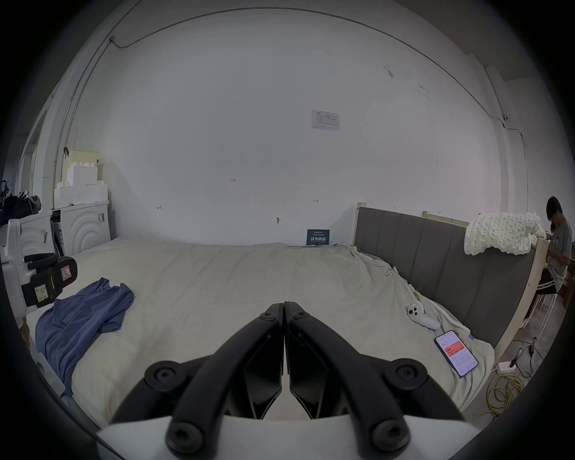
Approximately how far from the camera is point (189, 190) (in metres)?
1.124

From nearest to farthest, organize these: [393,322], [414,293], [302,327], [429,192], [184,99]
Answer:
[302,327] < [393,322] < [414,293] < [184,99] < [429,192]

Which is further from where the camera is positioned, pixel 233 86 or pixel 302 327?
pixel 233 86

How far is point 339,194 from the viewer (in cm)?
123.6

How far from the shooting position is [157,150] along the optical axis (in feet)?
3.337

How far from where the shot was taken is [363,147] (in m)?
1.174

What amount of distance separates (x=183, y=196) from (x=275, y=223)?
747 mm

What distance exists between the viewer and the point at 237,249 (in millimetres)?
1060

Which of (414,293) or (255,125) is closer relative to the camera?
(414,293)

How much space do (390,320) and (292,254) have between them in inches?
26.56

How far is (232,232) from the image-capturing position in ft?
3.991

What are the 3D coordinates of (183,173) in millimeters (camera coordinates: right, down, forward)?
(-791, -429, 1092)

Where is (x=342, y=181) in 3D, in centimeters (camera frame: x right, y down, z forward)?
(41.2, -36.8, 121.8)

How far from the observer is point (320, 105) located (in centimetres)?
107.8

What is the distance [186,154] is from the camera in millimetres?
1062

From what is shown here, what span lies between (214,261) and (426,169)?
196.8 cm

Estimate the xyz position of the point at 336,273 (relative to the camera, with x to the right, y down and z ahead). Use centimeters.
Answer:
(22.2, 19.8, 74.1)

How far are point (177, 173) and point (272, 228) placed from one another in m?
0.867

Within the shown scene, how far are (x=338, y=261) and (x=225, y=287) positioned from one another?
0.582 meters

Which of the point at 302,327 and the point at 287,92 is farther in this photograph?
the point at 287,92

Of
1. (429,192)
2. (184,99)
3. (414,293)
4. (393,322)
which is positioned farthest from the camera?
(429,192)

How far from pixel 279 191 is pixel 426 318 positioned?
1.107 meters

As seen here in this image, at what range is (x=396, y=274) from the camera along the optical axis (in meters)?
0.644
